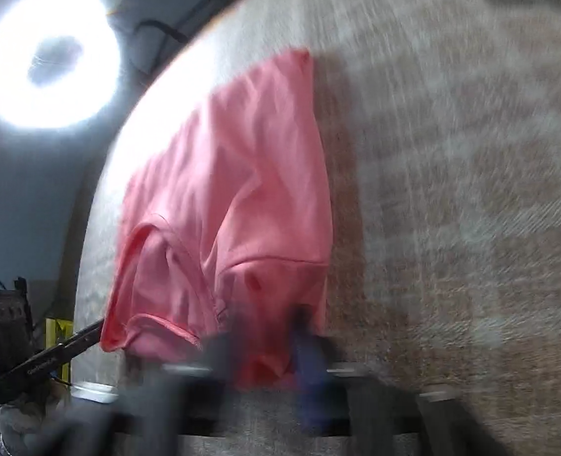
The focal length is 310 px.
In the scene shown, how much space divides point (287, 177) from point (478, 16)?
0.15 m

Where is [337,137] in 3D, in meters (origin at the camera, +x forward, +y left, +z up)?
(0.170, -0.033, 0.052)

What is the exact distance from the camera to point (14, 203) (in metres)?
1.64

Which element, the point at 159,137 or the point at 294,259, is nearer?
the point at 294,259

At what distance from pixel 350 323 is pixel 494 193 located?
0.278 ft

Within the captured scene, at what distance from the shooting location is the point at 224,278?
0.401ft

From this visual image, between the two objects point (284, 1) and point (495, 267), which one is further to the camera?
point (284, 1)

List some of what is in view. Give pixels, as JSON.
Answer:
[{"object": "ring light", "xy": [52, 58]}]

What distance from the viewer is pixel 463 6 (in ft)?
0.41

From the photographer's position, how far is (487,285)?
96mm

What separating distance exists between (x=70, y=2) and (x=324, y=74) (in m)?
0.56

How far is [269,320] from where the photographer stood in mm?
117

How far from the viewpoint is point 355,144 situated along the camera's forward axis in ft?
0.52

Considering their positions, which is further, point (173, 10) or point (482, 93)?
point (173, 10)

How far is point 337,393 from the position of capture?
0.07 metres

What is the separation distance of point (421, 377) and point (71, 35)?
708 millimetres

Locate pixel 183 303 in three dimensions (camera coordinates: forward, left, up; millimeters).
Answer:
(173, 57, -45)

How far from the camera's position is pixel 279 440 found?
0.13 meters
